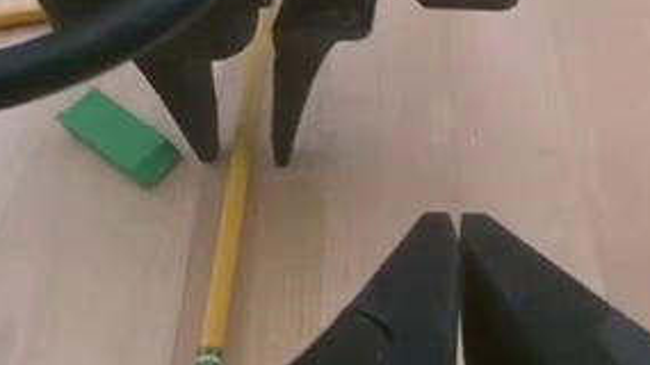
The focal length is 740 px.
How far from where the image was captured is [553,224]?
25.8 centimetres

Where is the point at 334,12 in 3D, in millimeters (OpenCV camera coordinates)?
(3, -55, 236)

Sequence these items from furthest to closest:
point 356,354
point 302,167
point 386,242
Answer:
point 302,167
point 386,242
point 356,354

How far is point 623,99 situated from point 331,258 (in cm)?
13.4

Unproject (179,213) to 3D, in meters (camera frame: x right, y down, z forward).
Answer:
(-0.051, 0.010, 0.273)

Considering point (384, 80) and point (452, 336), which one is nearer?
point (452, 336)

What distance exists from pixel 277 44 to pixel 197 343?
0.326 feet

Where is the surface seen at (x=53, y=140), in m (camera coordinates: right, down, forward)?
(-0.104, -0.017, 0.296)

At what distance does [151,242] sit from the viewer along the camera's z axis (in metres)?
0.267

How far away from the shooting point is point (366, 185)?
273 millimetres

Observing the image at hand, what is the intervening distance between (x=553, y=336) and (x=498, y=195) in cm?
20.2

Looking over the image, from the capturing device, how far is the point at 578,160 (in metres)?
0.272

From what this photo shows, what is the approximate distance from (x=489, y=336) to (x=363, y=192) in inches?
7.21

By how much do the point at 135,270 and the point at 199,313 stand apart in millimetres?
29

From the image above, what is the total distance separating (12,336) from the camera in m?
0.252

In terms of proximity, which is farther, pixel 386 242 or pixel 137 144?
pixel 137 144

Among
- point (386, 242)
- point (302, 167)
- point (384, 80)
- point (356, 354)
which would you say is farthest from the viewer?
point (384, 80)

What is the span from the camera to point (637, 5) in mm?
315

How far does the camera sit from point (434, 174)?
0.274m

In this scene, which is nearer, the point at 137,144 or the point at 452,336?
the point at 452,336

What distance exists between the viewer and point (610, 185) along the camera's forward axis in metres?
0.265

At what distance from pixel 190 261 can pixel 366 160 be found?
0.073 meters

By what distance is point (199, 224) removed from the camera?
270 mm
